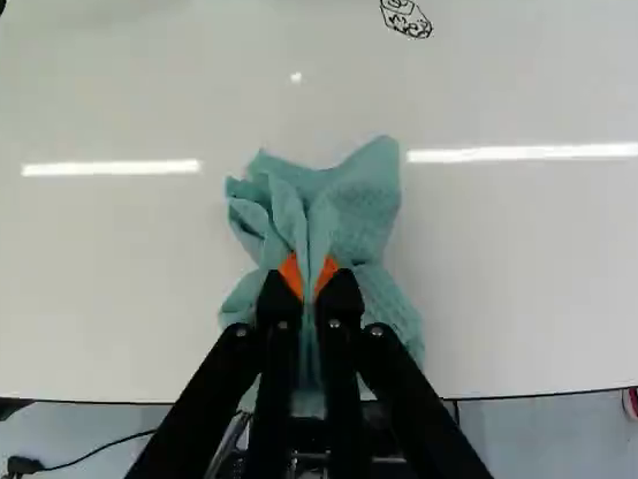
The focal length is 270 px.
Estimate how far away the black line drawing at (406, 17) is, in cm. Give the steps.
Real size ≈ 7.0 cm
Endpoints: (380, 5), (432, 29)
Size in the image = √((432 − 380)² + (29 − 5)²) = 57 px
Distance from the camera = focal length × real size / size in the image = 270 × 7.0 / 57 = 33.2 cm
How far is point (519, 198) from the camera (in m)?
0.266
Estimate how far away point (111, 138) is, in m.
0.313
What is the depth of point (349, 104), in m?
0.303
